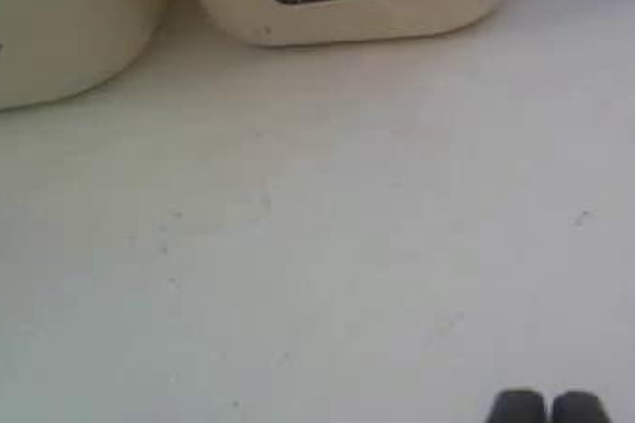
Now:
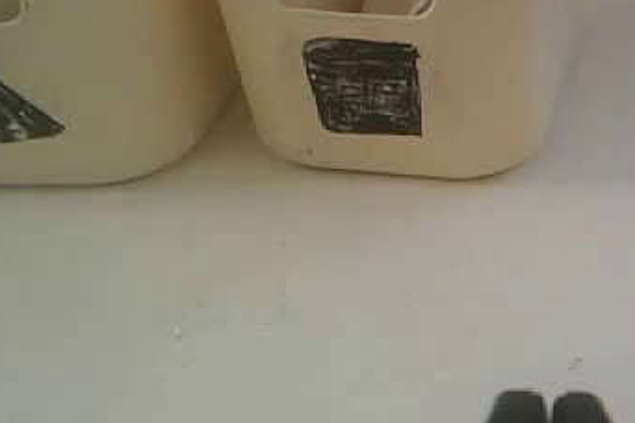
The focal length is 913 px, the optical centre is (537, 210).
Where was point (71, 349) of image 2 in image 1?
[53, 280]
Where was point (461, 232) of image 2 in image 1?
[443, 94]
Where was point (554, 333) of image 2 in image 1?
[554, 188]
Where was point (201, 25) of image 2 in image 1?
out of view
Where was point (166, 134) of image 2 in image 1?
[111, 35]
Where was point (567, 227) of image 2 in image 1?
[556, 70]
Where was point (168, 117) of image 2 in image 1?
[108, 16]
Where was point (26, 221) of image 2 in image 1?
out of view
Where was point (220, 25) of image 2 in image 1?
out of view
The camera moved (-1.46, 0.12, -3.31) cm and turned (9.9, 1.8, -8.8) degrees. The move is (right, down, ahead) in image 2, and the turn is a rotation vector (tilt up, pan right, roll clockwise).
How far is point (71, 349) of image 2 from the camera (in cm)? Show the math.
In image 1: (53, 280)
Lens distortion: small
Without the rotation = (53, 280) rotated by (-9.9, -1.8, 8.8) degrees = (-13, 363)
Disparity in x = -13 - 71 = -84 px
Pixels from centre = -13 - 537 = -550 px
Depth = (focal length · move right - pixels from centre · move ahead) / disparity = (913 · (-1.46) - (-550) · (-3.31)) / (-84) = (-1332.98 - 1820.5) / (-84) = -3153.48 / (-84) = 37.5 cm
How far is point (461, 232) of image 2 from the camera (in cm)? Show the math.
In image 1: (443, 94)
Lens distortion: small
Without the rotation = (443, 94) rotated by (-9.9, -1.8, 8.8) degrees = (422, 237)
Disparity in x = 422 - 461 = -39 px
Pixels from centre = 422 - 537 = -115 px
Depth = (focal length · move right - pixels from centre · move ahead) / disparity = (913 · (-1.46) - (-115) · (-3.31)) / (-39) = (-1332.98 - 380.65) / (-39) = -1713.63 / (-39) = 43.9 cm
